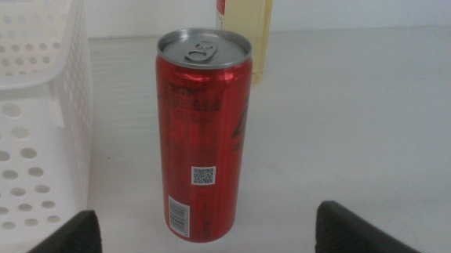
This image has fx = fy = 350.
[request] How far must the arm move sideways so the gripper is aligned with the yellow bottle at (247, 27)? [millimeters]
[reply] Should be 53 mm right.
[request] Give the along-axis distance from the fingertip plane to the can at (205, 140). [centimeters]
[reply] It's 9 cm.
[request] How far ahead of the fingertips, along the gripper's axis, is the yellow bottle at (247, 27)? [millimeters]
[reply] About 340 mm, forward only.
